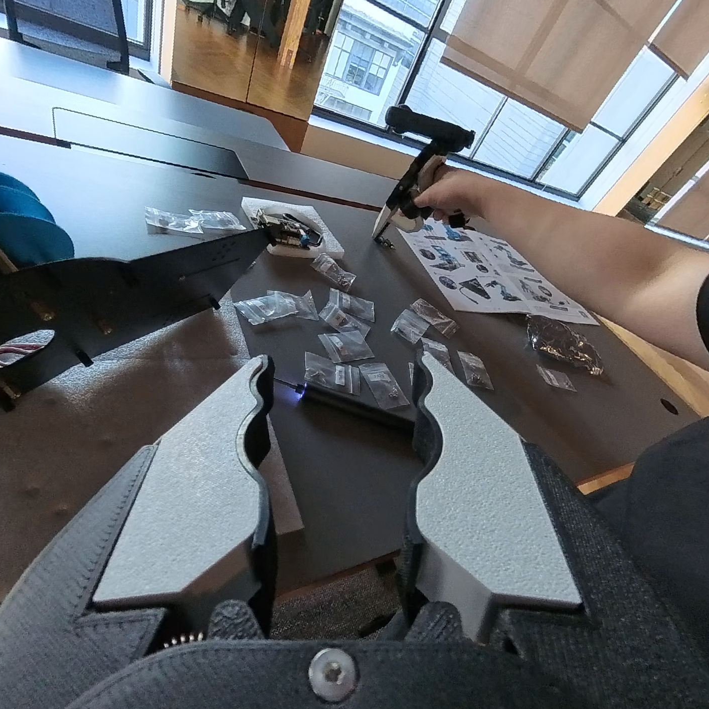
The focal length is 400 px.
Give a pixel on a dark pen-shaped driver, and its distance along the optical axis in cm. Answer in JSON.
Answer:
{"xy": [354, 404], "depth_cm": 39.4}

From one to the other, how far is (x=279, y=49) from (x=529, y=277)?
9.081 ft

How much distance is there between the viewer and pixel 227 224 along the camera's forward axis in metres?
0.552

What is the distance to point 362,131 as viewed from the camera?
408.1 centimetres

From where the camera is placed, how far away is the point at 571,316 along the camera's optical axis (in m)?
0.831

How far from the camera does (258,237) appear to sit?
0.340 m

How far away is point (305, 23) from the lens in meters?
2.802

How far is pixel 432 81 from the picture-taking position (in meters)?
4.071

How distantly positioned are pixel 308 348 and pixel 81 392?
0.712ft

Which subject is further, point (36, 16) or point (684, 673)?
point (36, 16)

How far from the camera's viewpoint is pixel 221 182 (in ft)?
2.066

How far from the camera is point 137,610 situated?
0.187ft

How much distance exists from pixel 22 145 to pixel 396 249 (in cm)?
51.9

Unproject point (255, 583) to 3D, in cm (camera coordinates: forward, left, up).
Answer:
(7.0, 1.8, -4.3)

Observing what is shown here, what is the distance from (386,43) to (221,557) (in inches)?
176.66

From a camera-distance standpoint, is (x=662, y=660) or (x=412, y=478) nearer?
(x=662, y=660)

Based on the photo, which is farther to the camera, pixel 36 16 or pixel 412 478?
pixel 36 16

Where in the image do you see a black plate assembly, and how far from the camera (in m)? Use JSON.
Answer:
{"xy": [46, 308], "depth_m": 0.203}

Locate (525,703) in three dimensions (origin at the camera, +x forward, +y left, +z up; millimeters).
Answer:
(44, -20, -41)
